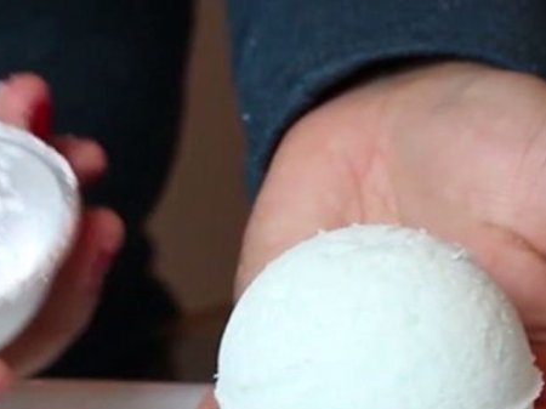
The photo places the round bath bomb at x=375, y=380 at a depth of 574mm.
